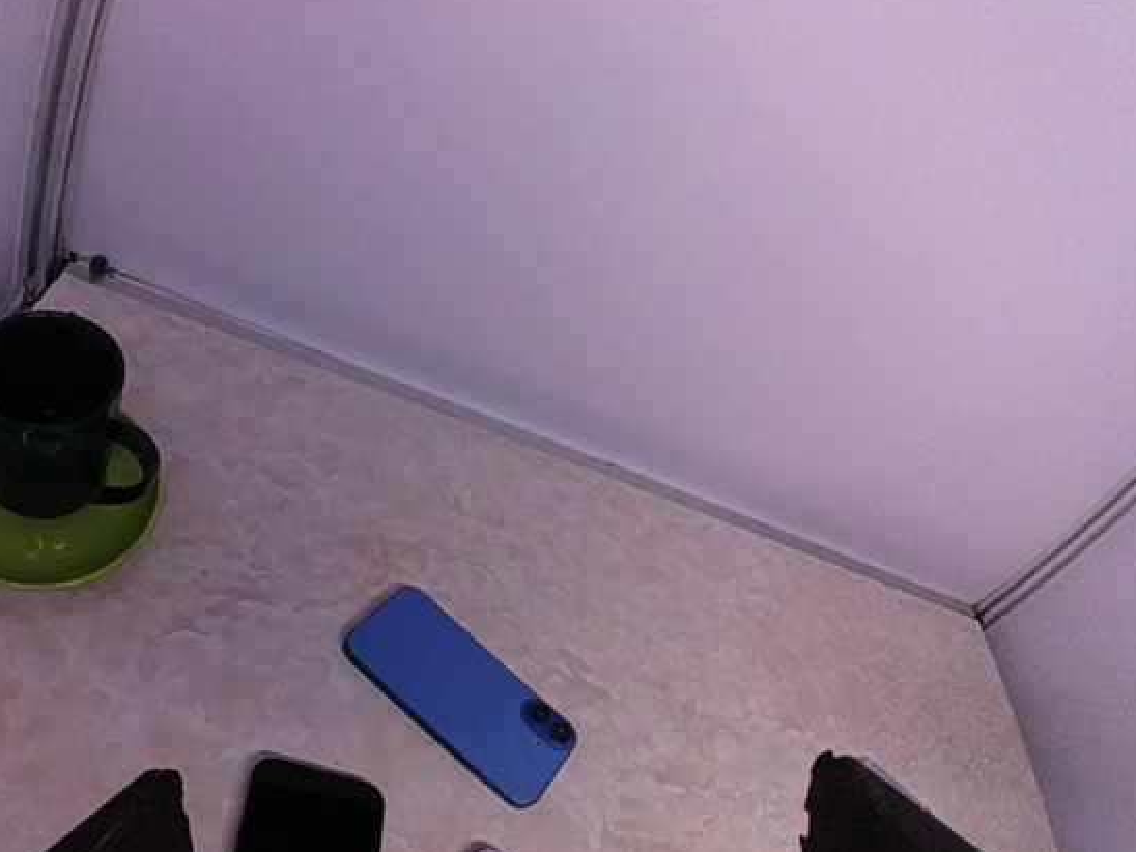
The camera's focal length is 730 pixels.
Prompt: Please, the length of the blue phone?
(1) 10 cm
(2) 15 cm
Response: (2)

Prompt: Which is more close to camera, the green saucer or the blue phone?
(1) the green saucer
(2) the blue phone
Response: (1)

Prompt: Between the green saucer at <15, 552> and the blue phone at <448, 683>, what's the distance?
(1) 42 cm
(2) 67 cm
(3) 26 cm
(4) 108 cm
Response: (3)

